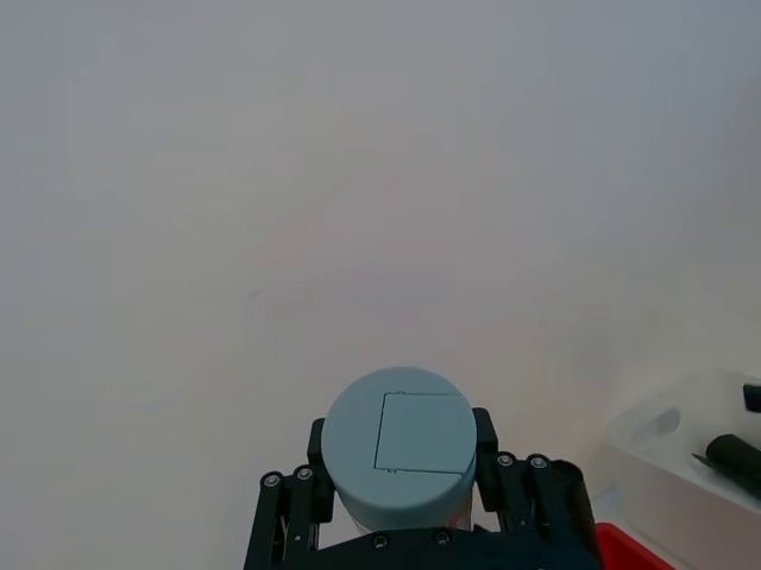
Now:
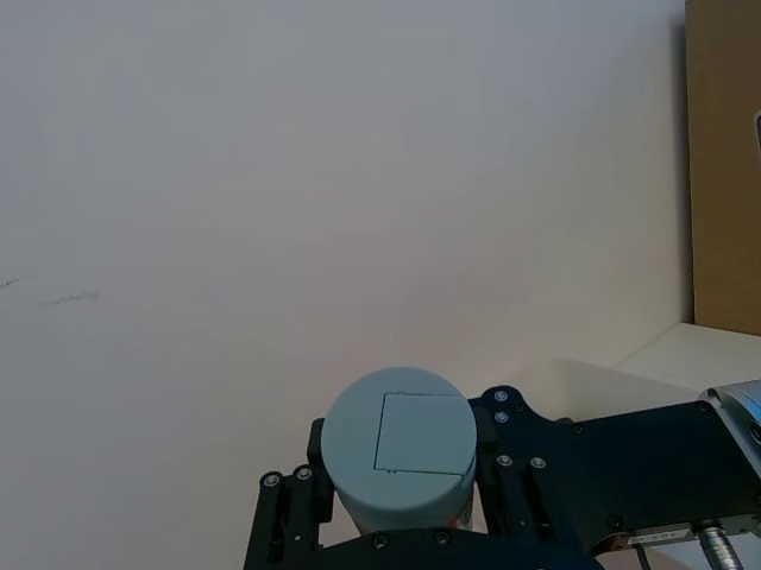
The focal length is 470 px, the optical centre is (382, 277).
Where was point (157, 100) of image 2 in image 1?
[359, 139]
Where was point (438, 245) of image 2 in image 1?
[593, 258]
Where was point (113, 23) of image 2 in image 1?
[330, 79]
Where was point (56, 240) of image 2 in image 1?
[285, 258]
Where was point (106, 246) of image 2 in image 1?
[319, 262]
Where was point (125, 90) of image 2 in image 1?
[336, 133]
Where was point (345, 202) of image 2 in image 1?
[509, 220]
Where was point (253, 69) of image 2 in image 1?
[434, 106]
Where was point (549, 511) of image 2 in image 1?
on the gripper
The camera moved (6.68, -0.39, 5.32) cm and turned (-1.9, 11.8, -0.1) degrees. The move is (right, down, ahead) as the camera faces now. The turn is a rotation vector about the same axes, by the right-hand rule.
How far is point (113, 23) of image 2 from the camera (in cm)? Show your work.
Match in image 1: (330, 79)
Lens distortion: small
Corrected for the turn = (330, 79) rotated by (1.9, -11.8, 0.1) degrees = (227, 50)
Disparity in x = 227 - 113 = 114 px
Pixels from centre = 227 - 382 = -155 px
Depth = (focal length * move right - pixels from centre * move ahead) / disparity = (470 * 6.68 - (-155) * 5.32) / 114 = (3139.6 - (-824.6)) / 114 = 3964.2 / 114 = 34.8 cm
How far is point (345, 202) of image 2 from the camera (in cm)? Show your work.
Match in image 1: (509, 220)
Lens distortion: small
Corrected for the turn = (509, 220) rotated by (1.9, -11.8, 0.1) degrees = (410, 206)
Disparity in x = 410 - 345 = 65 px
Pixels from centre = 410 - 382 = 28 px
Depth = (focal length * move right - pixels from centre * move ahead) / disparity = (470 * 6.68 - 28 * 5.32) / 65 = (3139.6 - 148.96) / 65 = 2990.64 / 65 = 46.0 cm
